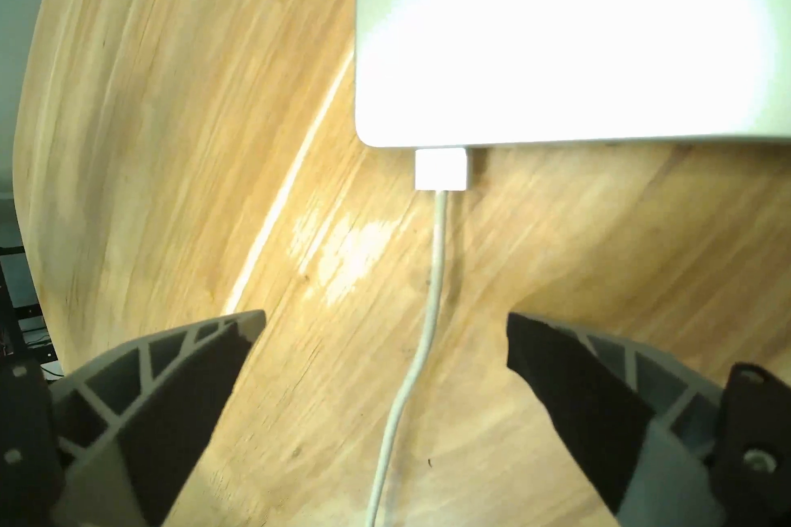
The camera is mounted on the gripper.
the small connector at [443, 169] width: 16 mm
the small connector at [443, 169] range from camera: 115 mm
